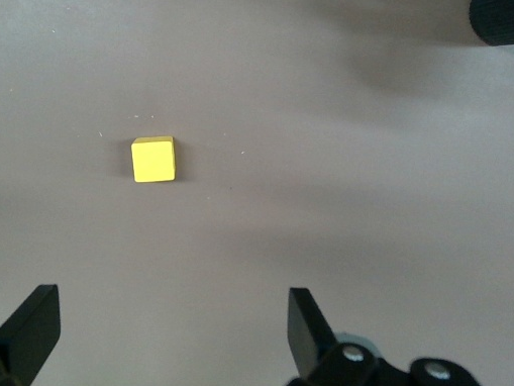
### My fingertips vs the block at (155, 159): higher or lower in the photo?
The fingertips are lower in the photo.

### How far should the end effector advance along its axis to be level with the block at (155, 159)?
About 32.1 centimeters along the axis.

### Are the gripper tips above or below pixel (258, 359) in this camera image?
In the camera image, the gripper tips are above pixel (258, 359).

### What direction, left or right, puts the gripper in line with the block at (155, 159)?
Left for the block at (155, 159).

